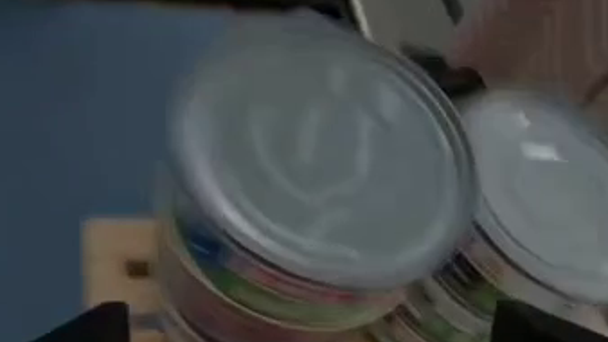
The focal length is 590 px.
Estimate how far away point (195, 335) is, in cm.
19.8
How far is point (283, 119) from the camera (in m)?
0.162
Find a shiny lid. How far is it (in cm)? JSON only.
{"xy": [572, 216], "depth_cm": 19.0}
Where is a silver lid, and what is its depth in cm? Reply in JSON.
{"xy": [321, 155], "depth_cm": 16.0}
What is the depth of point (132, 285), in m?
0.243
